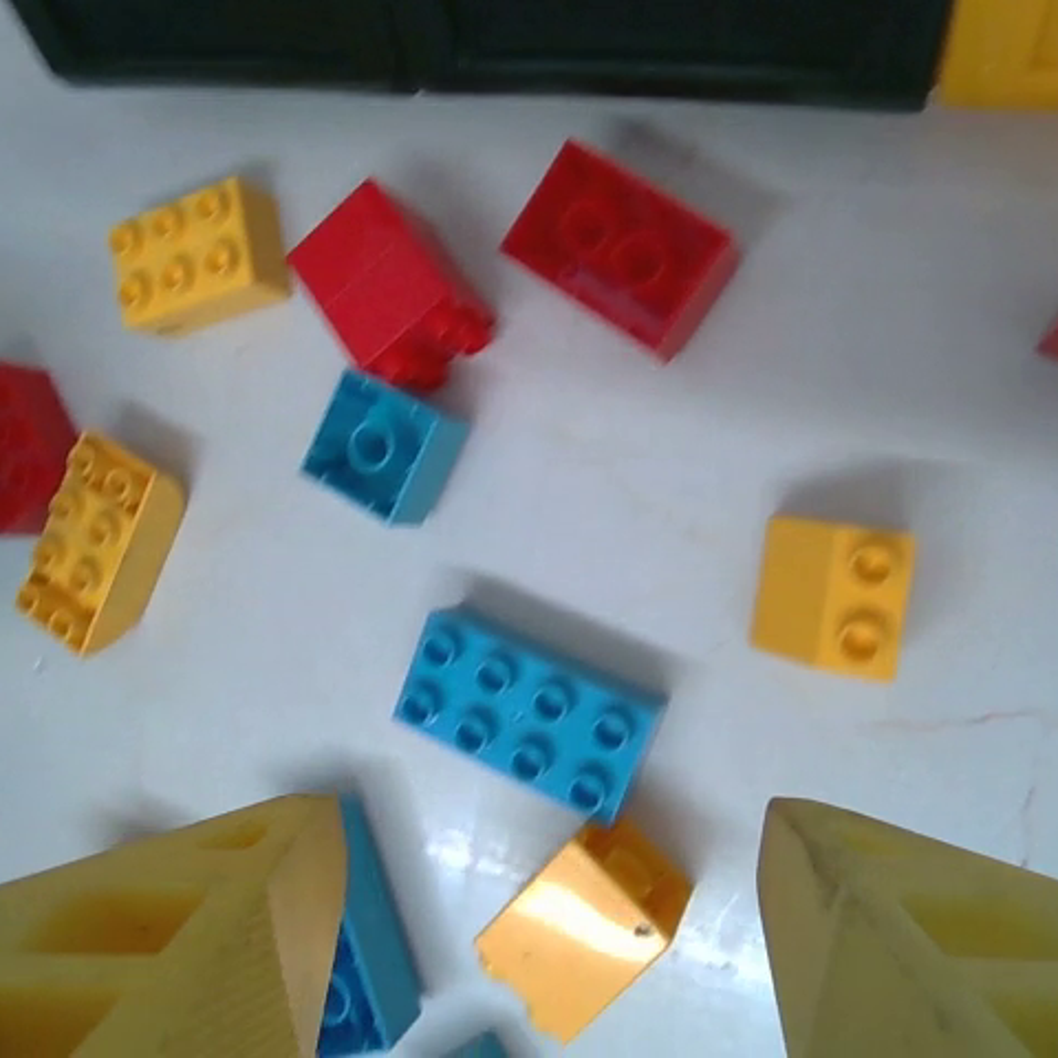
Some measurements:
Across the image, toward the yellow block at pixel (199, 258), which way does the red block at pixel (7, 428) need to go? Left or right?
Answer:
right
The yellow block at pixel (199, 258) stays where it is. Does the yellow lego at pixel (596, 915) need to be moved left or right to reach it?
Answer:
left
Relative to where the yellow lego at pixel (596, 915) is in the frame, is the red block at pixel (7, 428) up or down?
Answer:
up
